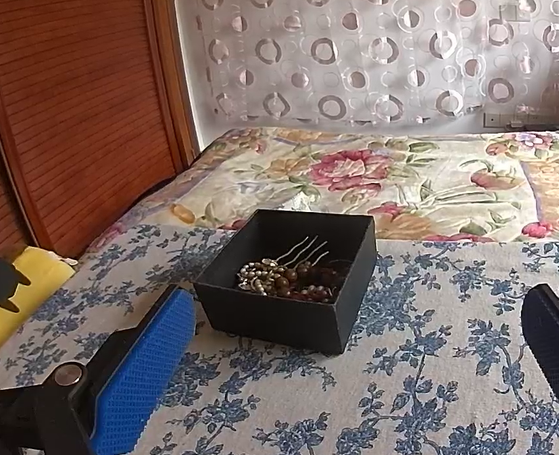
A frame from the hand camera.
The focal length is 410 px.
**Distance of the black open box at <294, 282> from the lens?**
That's 36.7 centimetres.

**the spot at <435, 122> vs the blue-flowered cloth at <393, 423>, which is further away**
the spot at <435, 122>

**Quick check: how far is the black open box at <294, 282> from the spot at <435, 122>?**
They're about 195.4 centimetres apart.

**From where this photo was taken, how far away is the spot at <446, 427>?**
Its depth is about 23.4 centimetres.

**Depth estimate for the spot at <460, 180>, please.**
Approximately 109.0 centimetres.

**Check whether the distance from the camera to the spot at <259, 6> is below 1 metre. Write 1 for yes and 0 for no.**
0

